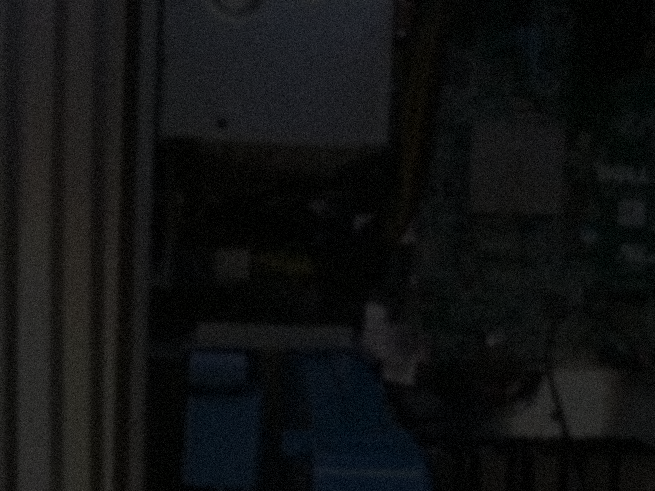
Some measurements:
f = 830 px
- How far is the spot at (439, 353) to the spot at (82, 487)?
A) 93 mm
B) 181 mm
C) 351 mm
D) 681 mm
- B)
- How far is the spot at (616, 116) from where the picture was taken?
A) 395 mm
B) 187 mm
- A)
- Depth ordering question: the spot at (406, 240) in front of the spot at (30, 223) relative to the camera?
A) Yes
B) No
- A)
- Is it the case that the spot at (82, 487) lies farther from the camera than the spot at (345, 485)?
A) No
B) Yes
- B)
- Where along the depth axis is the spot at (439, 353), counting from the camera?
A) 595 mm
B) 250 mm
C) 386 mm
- C)
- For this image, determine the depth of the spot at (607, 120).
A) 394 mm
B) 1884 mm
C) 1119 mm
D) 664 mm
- A)
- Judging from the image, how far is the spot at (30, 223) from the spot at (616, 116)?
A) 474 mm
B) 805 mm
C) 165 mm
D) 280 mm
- D)
